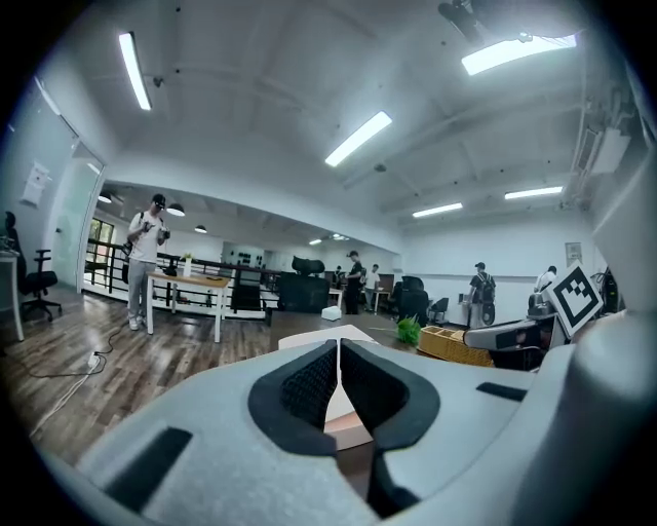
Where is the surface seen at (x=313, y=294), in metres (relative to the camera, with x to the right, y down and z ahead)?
(-0.189, 0.290, 1.419)

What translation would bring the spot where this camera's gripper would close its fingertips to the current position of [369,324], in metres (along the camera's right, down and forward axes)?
(0.209, 0.324, 0.803)

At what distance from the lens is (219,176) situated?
89.10 inches

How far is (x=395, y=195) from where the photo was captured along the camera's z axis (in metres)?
3.835

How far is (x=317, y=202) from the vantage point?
3.398 metres

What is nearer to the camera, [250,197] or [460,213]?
[250,197]

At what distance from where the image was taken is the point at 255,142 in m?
2.562

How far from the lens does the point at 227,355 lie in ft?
4.393

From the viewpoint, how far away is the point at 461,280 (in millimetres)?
3516

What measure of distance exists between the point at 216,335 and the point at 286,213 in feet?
8.091

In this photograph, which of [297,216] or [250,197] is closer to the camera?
[250,197]

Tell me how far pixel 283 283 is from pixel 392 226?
444.4cm

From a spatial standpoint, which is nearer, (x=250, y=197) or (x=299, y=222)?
(x=250, y=197)

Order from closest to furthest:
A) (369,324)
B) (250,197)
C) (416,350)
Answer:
(416,350) < (369,324) < (250,197)

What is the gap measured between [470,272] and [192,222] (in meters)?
7.915

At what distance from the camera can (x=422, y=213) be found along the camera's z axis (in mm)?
3280

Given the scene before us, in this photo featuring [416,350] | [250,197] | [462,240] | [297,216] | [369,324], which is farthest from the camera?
[462,240]

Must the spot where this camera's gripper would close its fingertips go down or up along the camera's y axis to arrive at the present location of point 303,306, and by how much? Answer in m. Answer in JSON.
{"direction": "down", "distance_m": 0.338}

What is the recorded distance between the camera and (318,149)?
9.294 ft

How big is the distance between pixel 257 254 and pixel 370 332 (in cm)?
446.3

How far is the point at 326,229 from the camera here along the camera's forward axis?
11.602 ft

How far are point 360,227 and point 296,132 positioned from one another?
8.860ft

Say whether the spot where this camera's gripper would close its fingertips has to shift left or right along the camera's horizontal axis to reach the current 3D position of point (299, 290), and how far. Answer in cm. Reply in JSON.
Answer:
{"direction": "left", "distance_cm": 31.6}

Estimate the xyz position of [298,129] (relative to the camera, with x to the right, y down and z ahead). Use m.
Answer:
(-0.679, -2.530, 2.374)

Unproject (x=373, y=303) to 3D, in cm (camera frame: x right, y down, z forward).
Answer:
(133.5, 138.0, 513.0)

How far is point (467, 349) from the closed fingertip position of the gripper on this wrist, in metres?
0.602

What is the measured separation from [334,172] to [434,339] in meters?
3.927
